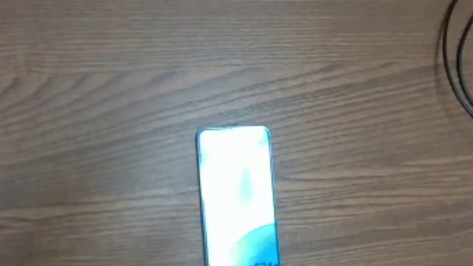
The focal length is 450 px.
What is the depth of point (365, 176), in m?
0.504
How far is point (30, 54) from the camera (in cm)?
41.7
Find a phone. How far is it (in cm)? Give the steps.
Position in the image: (235, 148)
Endpoints: (202, 208), (273, 202)
Size in pixels = √((273 − 202)² + (208 − 202)²) = 71 px
True size ≈ 7.3 cm
Distance = focal length × true size ÷ size in pixels = 450 × 7.3 ÷ 71 = 46.3 cm
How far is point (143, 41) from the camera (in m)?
0.447
